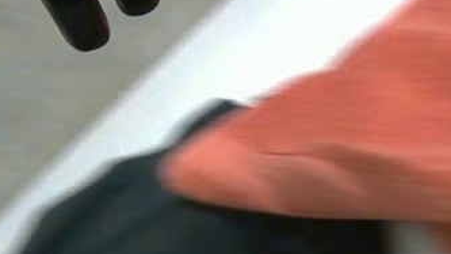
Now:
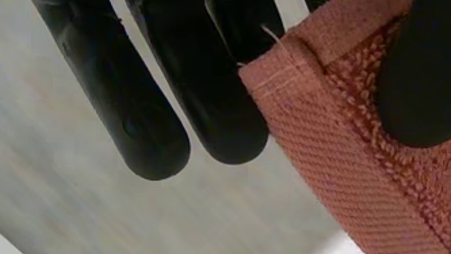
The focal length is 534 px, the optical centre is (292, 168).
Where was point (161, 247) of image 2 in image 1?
out of view
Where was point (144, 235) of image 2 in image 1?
out of view
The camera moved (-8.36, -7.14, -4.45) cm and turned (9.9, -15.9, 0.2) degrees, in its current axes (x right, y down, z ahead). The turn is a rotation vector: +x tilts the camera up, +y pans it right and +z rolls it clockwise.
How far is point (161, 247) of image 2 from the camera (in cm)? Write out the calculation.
Match in image 1: out of view, so can't triangulate
Depth ≈ 74.2 cm
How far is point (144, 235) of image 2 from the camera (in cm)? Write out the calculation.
Match in image 1: out of view, so can't triangulate
Depth ≈ 73.4 cm
